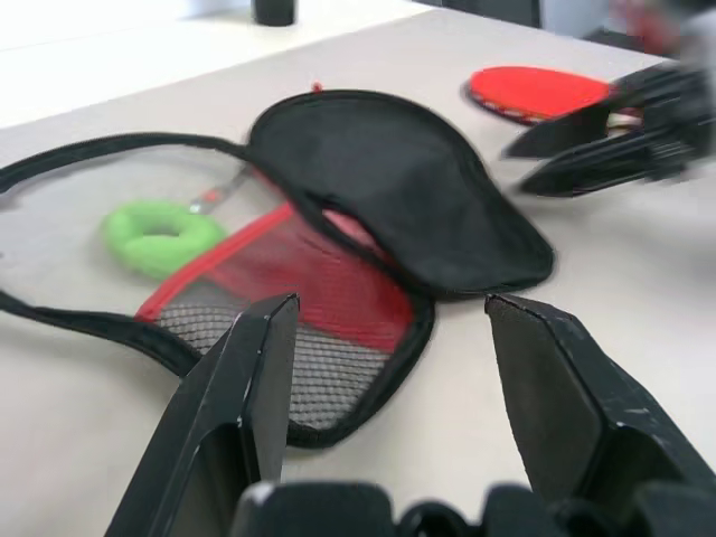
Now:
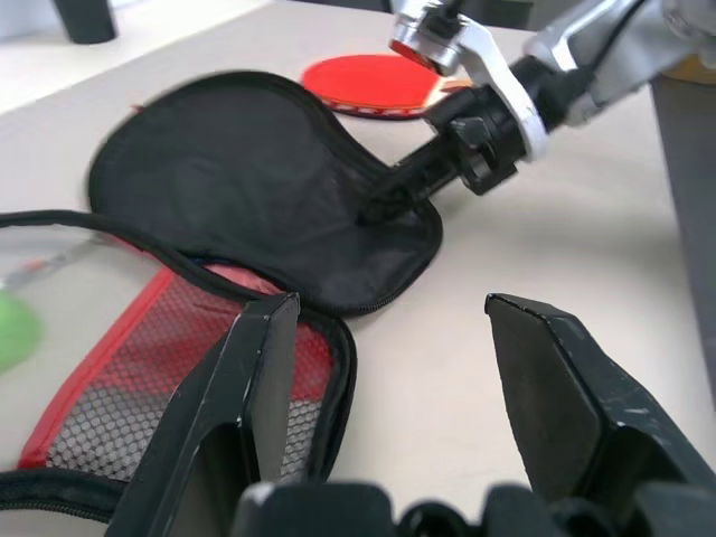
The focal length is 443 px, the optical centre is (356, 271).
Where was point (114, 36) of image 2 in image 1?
[294, 22]
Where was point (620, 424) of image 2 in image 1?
on the gripper
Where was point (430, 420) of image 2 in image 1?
hidden
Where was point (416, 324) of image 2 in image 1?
hidden
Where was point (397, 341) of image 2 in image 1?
hidden
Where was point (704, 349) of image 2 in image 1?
out of view
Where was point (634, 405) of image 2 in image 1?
on the gripper
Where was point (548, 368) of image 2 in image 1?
on the gripper
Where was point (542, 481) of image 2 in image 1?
on the gripper
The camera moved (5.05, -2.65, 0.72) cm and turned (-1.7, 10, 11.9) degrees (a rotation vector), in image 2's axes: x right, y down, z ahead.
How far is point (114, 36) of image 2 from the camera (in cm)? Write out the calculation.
In image 1: (294, 22)
Lens distortion: small
Corrected for the turn = (294, 22) rotated by (1.7, -10, -11.9) degrees = (155, 19)
Shift in x = 155 - 114 = 41 px
Pixels from centre = 155 - 356 = -201 px
Depth = (focal length * move right - pixels from centre * move ahead) / shift = (443 * 5.05 - (-201) * 0.72) / 41 = (2237.15 - (-144.72)) / 41 = 2381.87 / 41 = 58.1 cm
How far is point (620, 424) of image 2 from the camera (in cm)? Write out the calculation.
In image 1: it moves with the camera, so can't triangulate
Depth: about 6.1 cm
